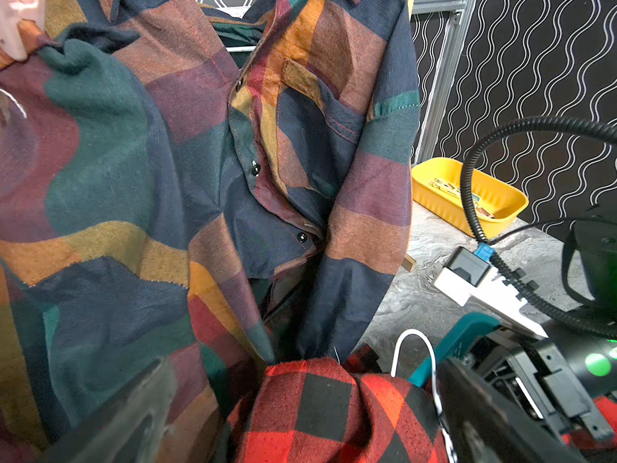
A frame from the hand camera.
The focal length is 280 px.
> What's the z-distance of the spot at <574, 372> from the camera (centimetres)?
Depth: 22.4 cm.
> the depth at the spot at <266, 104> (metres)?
It's roughly 0.263 m from the lens.
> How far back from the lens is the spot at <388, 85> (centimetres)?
Roughly 20.1 cm from the viewpoint.
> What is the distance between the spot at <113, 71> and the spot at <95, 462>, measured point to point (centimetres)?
Estimated: 13.8 cm.
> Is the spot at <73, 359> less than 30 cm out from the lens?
Yes.
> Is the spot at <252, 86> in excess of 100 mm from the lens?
Yes.
